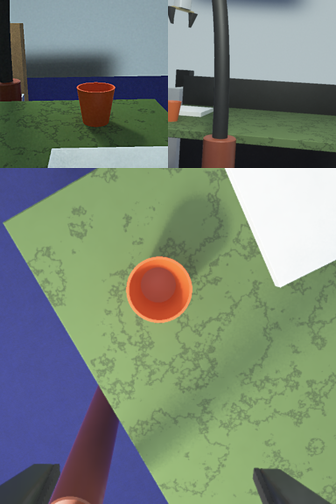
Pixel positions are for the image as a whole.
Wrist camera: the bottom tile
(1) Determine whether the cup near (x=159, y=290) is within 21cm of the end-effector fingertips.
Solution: No.
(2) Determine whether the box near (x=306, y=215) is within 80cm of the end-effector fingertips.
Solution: Yes.
